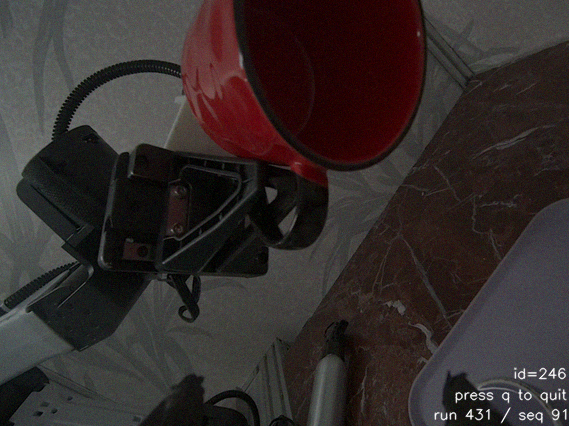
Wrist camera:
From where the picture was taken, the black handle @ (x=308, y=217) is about 12.5 centimeters away.
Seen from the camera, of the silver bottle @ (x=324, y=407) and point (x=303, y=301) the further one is point (x=303, y=301).
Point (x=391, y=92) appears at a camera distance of 13.9 centimeters.
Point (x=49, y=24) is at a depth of 61.3 centimeters.
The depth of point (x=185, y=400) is 8.7 centimeters.
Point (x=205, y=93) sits 13.4 centimeters from the camera.
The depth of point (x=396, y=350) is 40.5 centimeters.
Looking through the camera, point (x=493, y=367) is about 27.9 centimeters away.
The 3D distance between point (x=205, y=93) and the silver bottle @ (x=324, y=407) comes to 39.9 centimeters.
